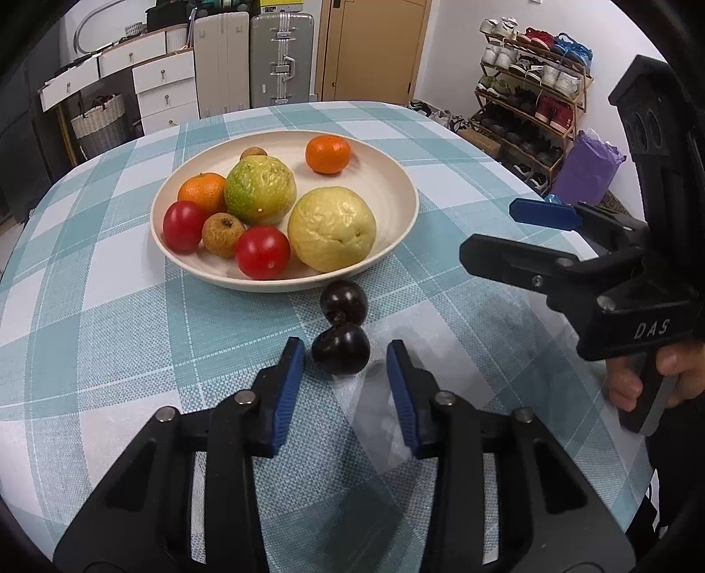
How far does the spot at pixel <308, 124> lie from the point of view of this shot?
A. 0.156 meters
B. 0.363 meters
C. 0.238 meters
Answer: B.
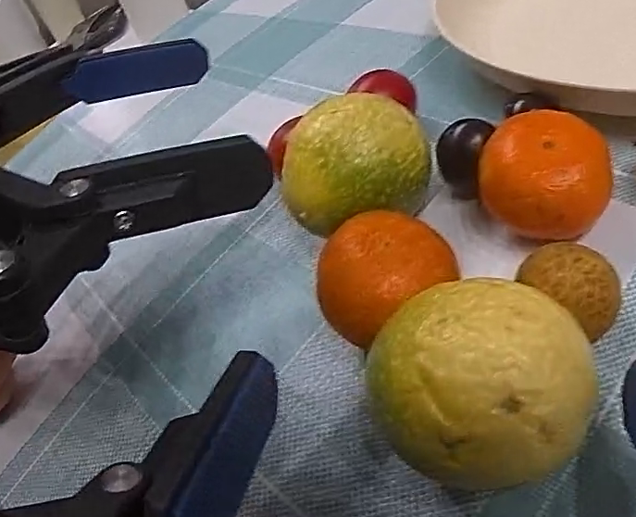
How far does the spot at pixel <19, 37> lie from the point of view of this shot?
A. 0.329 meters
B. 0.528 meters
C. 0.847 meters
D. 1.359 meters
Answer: C.
